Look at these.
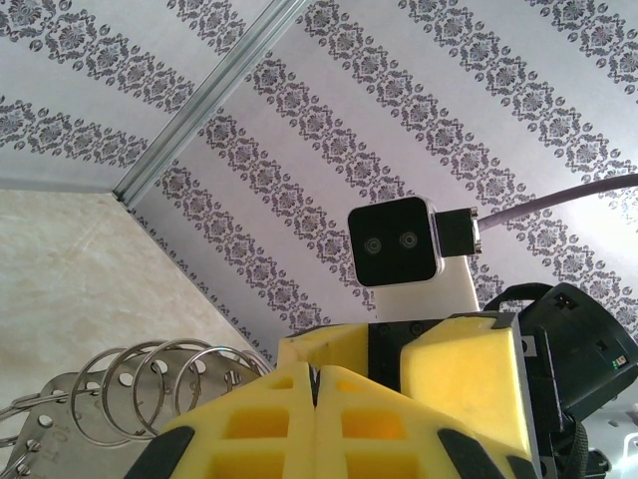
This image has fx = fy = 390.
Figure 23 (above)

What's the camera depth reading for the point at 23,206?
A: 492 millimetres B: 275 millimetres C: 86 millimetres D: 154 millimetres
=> A
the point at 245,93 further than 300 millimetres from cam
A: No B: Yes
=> B
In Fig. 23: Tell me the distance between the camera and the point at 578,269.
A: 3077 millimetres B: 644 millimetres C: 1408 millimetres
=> B
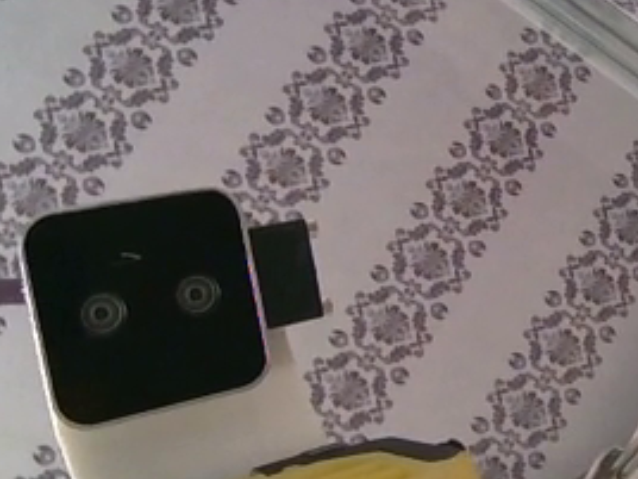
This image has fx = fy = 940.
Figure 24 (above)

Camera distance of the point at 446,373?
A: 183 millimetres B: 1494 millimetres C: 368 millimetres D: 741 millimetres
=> D
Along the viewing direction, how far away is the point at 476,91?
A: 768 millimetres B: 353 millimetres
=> A
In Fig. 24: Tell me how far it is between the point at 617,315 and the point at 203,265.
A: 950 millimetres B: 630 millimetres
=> B
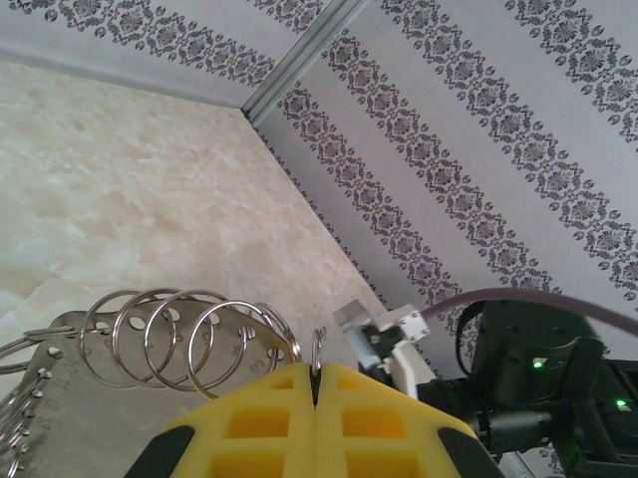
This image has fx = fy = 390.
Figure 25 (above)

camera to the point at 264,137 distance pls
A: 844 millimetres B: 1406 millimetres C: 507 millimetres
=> A
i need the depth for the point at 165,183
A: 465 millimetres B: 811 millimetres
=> A
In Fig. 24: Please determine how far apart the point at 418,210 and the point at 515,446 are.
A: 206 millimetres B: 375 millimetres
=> A
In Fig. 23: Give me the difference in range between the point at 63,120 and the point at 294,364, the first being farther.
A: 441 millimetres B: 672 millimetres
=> A
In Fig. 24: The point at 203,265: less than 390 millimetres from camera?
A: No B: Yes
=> B
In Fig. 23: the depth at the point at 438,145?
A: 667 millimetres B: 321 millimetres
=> A
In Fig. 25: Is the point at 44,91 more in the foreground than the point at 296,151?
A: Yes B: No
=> A
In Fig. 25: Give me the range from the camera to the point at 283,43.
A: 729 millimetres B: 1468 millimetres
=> A
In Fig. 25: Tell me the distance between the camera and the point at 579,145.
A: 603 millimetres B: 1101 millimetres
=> A
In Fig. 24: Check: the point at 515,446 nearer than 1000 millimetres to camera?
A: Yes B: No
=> A
